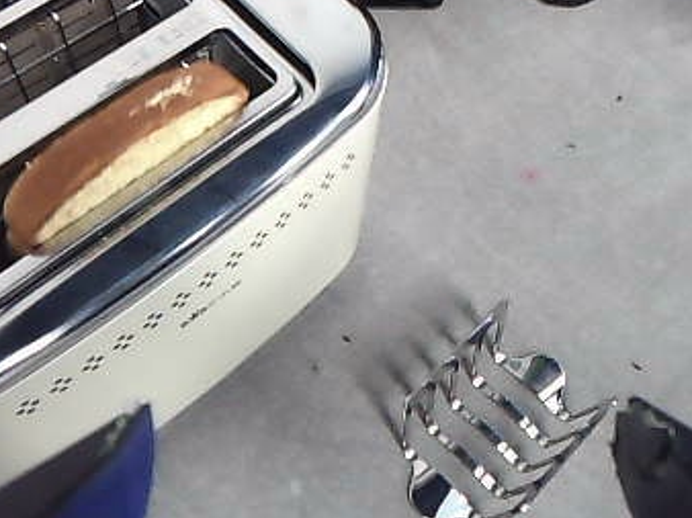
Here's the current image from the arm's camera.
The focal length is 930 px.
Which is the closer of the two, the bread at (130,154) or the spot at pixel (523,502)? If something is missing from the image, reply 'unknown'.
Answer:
bread at (130,154)
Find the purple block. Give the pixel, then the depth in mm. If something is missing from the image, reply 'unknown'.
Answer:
unknown
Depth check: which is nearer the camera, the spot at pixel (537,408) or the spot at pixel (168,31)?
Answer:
spot at pixel (168,31)
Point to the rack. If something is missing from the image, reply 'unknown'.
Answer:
(492,416)
